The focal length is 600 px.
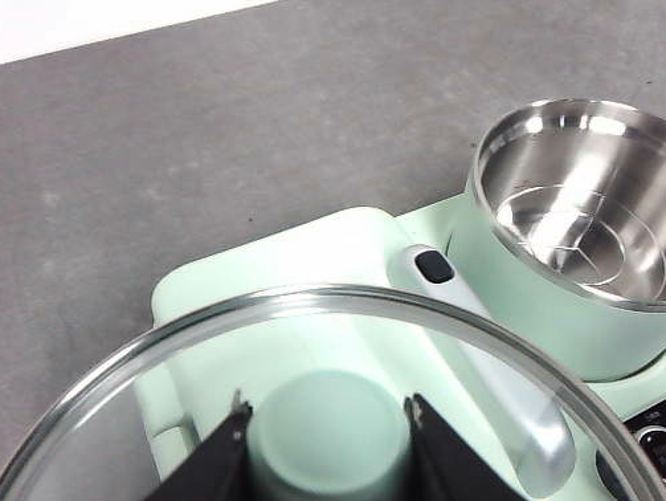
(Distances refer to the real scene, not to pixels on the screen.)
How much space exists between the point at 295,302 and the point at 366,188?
34.7cm

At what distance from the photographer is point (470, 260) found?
1.177ft

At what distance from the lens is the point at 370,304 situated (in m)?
0.19

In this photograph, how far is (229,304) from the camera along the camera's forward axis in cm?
18.3

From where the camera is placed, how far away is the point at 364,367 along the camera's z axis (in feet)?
1.08

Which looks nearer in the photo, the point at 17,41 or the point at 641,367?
the point at 641,367

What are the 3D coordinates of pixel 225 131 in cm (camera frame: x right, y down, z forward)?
(-9.9, -10.9, 56.0)

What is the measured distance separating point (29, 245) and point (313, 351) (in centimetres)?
27.0

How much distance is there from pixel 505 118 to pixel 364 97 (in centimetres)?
25.9

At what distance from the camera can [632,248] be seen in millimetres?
394

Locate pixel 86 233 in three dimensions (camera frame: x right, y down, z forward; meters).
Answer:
(-0.196, -0.013, 0.479)

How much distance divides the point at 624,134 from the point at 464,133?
0.20 m

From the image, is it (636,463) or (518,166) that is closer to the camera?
(636,463)

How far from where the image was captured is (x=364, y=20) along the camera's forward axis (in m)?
0.68

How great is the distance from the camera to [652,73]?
651 millimetres

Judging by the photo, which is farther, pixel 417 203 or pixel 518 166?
pixel 417 203

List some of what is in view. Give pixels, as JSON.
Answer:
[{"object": "glass lid", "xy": [97, 460]}]

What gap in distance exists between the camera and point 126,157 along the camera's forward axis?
0.53 metres
